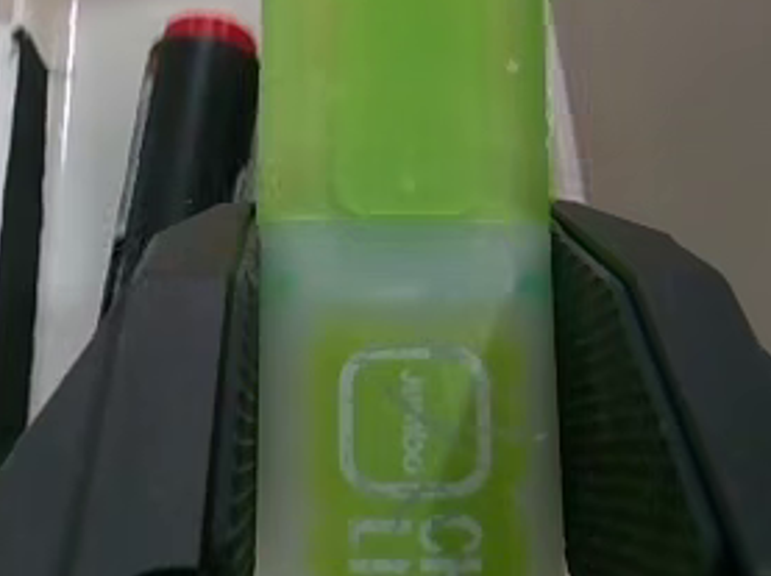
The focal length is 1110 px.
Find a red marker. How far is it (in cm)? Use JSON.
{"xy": [165, 134], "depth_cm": 16.5}
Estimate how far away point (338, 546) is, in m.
0.081
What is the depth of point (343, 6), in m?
0.093
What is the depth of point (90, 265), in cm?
17.4
